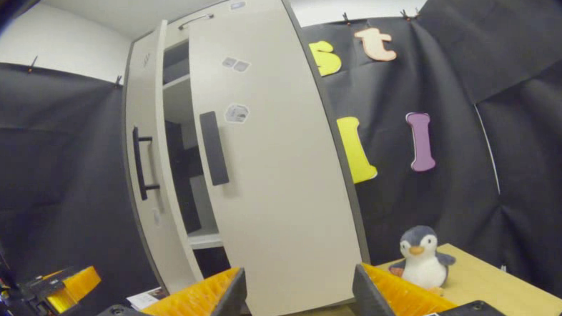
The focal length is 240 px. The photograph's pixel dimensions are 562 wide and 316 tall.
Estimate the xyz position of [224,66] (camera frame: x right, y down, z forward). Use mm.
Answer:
(-126, -234, 465)

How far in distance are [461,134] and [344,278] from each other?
917mm

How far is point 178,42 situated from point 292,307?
79.6cm

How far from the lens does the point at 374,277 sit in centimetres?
11.2

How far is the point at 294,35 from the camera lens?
0.47m

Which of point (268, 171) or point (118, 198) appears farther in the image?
point (118, 198)

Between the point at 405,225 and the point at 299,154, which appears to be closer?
the point at 299,154

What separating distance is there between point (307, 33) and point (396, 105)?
657 mm

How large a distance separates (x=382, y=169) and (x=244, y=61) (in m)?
0.73

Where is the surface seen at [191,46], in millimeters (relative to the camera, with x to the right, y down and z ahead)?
(-230, -327, 492)

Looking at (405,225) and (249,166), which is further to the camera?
(405,225)

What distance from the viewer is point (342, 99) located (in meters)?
0.95

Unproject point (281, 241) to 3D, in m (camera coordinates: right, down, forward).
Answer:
(0.000, 0.169, 0.387)

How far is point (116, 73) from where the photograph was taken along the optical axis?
104.0 cm

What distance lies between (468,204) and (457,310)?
1.11m

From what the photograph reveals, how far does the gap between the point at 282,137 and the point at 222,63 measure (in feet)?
0.81

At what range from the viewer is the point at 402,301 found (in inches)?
3.15

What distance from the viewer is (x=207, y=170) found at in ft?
1.34

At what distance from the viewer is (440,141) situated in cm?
85.0

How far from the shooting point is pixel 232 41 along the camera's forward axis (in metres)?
0.48

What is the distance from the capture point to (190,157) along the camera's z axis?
82.0cm
